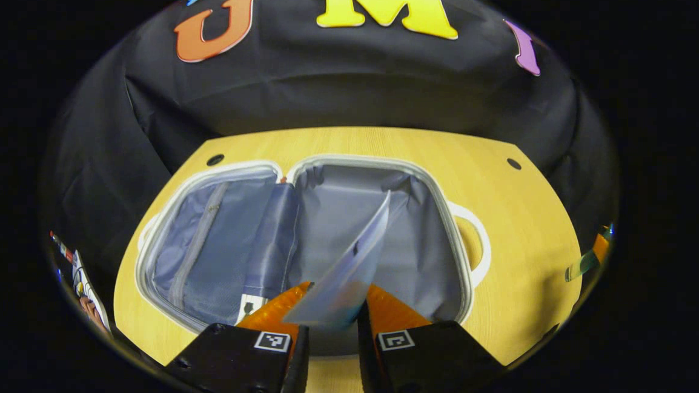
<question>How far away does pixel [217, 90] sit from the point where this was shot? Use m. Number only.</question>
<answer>0.393</answer>
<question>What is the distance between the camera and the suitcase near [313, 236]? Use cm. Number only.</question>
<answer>27.0</answer>
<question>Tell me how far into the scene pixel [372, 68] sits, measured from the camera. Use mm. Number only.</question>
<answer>382</answer>
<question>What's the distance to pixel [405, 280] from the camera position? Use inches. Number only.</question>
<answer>8.8</answer>
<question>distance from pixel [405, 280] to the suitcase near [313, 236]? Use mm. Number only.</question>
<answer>146</answer>
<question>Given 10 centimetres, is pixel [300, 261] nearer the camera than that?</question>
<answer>No.</answer>
